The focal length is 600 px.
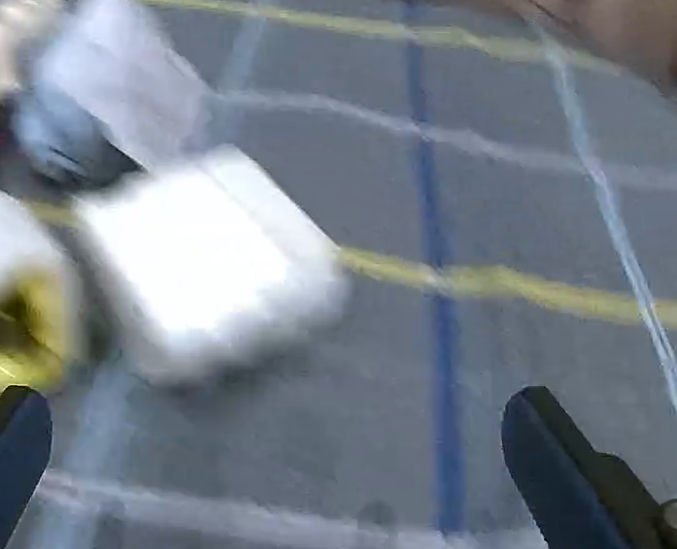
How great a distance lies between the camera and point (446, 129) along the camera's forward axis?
32.0cm

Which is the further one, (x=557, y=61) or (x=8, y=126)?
(x=557, y=61)

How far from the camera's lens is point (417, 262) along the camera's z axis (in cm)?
24.2

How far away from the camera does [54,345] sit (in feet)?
0.521

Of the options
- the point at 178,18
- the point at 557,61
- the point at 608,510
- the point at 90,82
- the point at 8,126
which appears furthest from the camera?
the point at 557,61

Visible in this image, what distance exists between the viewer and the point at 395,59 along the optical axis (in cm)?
35.8

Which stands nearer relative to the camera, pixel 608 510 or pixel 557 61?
pixel 608 510

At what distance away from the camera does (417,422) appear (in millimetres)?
188

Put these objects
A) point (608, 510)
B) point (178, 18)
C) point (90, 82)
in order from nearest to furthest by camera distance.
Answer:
point (608, 510) < point (90, 82) < point (178, 18)

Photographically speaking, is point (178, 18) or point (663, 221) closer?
point (663, 221)

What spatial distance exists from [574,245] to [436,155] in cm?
8.4

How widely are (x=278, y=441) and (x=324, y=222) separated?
104mm

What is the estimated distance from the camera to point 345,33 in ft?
1.215

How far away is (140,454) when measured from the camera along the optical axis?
6.34 inches

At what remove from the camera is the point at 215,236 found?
6.56 inches

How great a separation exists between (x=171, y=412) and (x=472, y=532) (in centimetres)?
9.7

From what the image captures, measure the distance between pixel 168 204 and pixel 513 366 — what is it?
13.3 cm

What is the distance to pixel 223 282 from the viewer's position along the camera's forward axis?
15.7 centimetres

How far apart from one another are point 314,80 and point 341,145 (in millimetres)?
63

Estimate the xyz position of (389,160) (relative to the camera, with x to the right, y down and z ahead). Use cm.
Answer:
(2.6, -5.6, 29.0)

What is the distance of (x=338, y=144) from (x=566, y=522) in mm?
232

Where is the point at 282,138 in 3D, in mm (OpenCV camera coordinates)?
(-27, -66, 286)

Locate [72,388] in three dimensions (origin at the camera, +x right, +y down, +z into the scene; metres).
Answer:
(-0.082, 0.037, 0.172)
